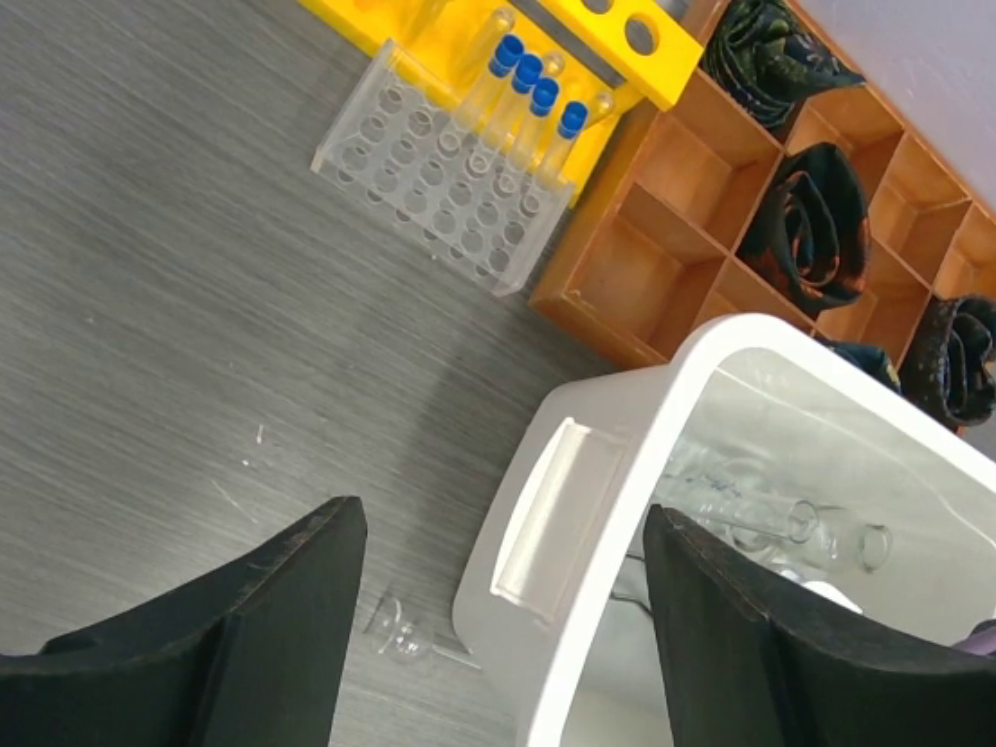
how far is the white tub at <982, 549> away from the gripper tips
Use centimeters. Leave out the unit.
42.4

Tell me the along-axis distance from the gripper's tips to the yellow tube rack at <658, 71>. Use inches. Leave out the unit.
11.9

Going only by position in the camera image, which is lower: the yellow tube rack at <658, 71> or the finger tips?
the finger tips

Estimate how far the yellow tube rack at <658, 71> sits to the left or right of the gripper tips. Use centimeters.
right 7.9

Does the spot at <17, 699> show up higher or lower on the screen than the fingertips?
lower

